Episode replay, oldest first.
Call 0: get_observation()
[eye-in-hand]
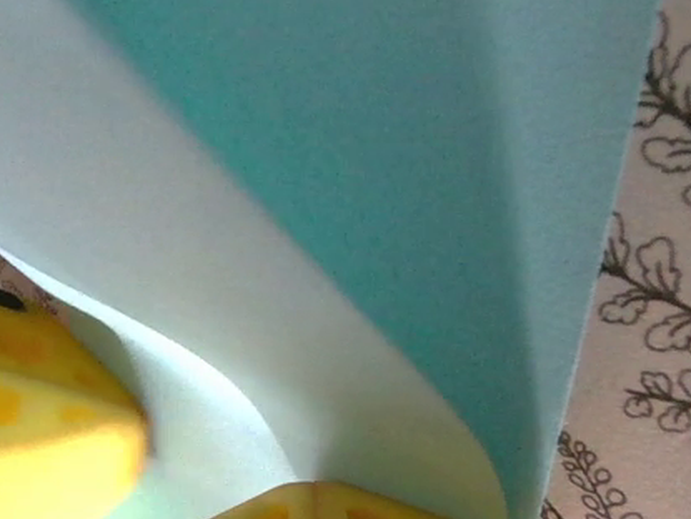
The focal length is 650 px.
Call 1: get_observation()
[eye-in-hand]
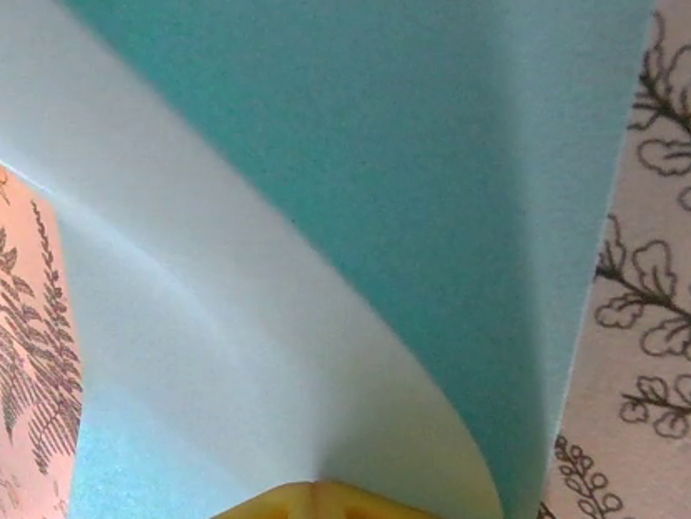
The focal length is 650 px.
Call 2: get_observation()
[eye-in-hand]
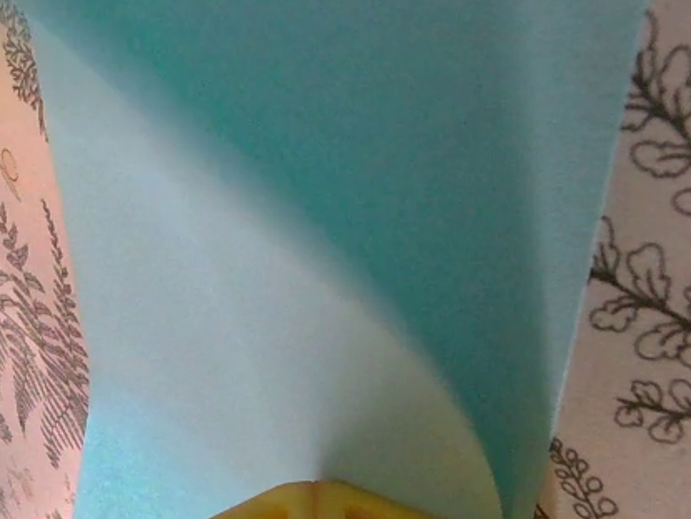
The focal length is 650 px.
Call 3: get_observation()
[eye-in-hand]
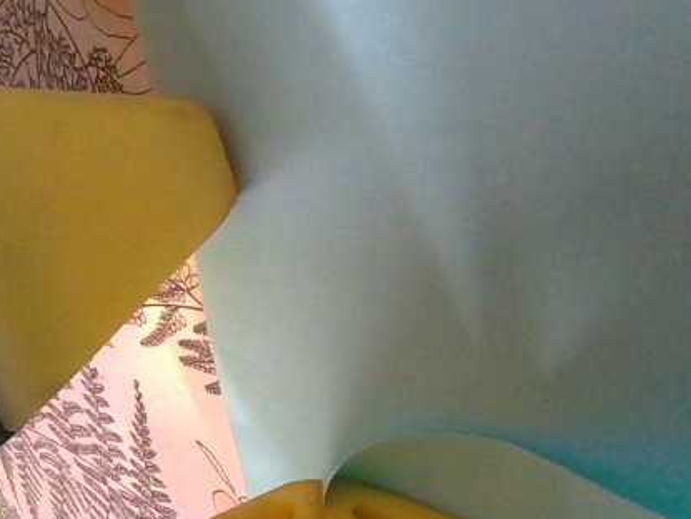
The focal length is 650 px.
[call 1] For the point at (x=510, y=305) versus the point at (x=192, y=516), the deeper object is the point at (x=192, y=516).
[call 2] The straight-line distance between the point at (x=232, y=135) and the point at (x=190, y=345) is 4 centimeters.
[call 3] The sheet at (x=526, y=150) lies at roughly 6 centimeters from the camera.
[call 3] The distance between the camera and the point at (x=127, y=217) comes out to 7 centimeters.
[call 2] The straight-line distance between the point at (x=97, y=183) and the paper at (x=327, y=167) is 6 centimeters.
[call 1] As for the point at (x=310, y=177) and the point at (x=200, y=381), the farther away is the point at (x=200, y=381).
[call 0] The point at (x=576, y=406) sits 6 centimeters from the camera.
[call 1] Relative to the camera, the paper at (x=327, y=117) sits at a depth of 7 centimeters.
